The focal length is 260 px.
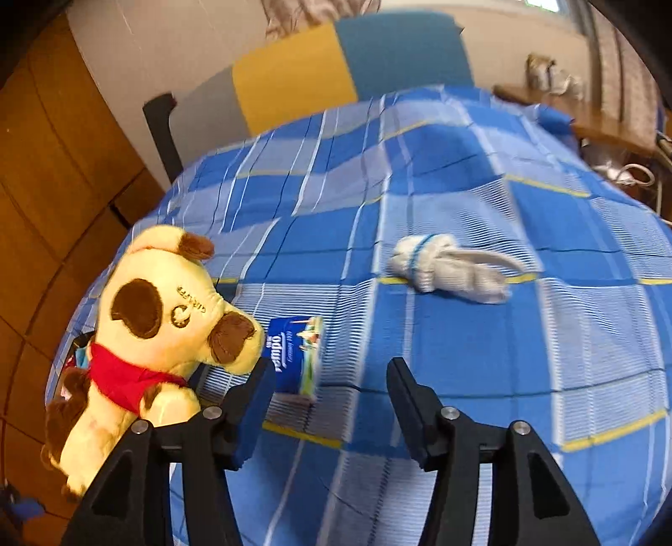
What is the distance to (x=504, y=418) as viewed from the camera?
142 mm

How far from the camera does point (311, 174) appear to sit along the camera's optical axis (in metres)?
0.49

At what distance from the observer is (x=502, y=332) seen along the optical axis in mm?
181

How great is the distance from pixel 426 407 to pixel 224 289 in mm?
293

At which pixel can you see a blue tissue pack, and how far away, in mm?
(296, 356), 204 mm

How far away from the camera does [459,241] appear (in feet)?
0.82

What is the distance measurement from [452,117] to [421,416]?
47.5 cm

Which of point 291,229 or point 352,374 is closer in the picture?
point 352,374

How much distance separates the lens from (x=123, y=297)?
0.16 metres

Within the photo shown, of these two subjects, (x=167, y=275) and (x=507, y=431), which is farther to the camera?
(x=167, y=275)

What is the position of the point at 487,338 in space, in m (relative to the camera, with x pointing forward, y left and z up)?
(0.184, -0.131, -0.038)

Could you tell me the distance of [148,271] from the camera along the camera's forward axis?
0.541 ft

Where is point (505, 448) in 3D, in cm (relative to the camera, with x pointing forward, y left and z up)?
(5.8, -5.7, -5.0)

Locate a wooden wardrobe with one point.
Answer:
(50, 189)

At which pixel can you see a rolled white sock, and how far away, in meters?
(449, 273), 0.194 meters

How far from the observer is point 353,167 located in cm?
43.2

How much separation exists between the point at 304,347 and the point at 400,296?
9.9 centimetres

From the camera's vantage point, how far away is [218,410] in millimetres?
76

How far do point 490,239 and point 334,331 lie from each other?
19.1 cm

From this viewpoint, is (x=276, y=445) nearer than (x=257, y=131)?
Yes
